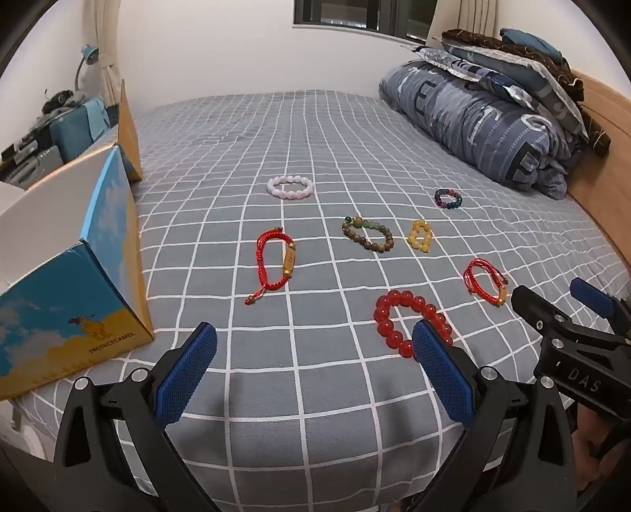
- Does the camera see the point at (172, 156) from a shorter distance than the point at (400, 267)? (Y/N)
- N
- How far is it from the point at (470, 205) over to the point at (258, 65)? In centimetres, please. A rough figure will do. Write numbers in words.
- One hundred thirteen centimetres
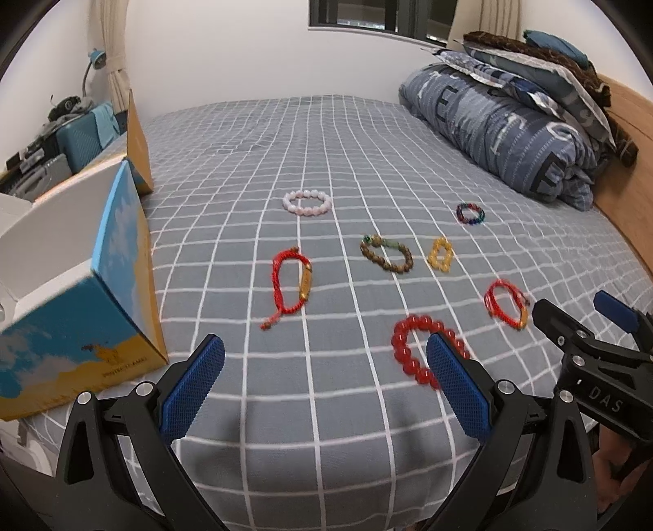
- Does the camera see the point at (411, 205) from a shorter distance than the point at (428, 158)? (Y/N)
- Y
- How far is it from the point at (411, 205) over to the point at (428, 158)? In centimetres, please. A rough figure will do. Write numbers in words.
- Thirty-four centimetres
